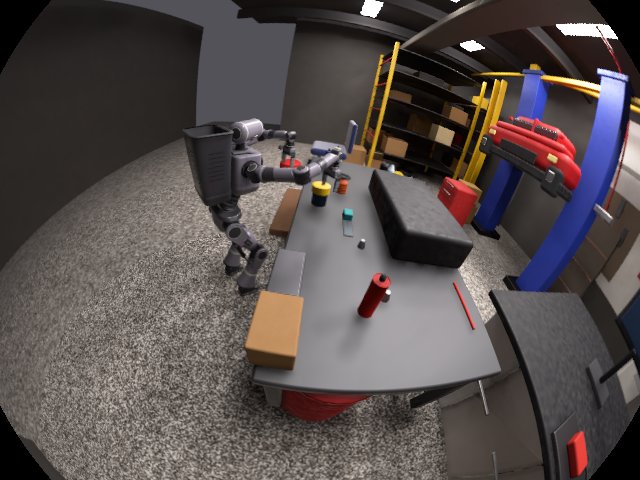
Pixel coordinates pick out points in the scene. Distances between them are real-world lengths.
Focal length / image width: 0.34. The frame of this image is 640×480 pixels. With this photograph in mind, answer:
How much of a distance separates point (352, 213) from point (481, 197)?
6346mm

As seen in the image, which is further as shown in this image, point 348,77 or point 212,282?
point 348,77

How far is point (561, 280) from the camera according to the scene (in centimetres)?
202.1

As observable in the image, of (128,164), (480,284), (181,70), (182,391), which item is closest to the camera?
(182,391)

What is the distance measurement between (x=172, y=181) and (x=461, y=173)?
743.4cm

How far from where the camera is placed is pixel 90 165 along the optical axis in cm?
265.0

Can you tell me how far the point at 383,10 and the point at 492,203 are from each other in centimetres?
513.8

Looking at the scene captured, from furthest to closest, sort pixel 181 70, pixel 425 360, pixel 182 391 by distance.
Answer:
pixel 181 70 > pixel 182 391 > pixel 425 360

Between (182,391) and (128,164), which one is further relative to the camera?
(128,164)

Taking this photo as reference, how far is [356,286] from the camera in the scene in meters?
0.97

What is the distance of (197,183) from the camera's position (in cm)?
110.7

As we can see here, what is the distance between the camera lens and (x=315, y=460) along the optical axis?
0.83 meters

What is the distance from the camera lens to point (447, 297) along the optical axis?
0.99 m

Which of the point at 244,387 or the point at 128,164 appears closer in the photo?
the point at 244,387

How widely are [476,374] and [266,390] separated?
91.7 cm

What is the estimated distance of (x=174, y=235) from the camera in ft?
7.28

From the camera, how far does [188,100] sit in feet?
18.55

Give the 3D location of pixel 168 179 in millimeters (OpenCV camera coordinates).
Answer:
(-2925, -1168, 3372)

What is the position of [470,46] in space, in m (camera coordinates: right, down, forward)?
(3.824, -4.917, 2.947)

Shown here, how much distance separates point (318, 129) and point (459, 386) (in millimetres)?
7105

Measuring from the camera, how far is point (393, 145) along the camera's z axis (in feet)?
15.88

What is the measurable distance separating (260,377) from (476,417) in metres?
1.36

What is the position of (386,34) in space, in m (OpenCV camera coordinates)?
(2.014, -6.223, 4.250)
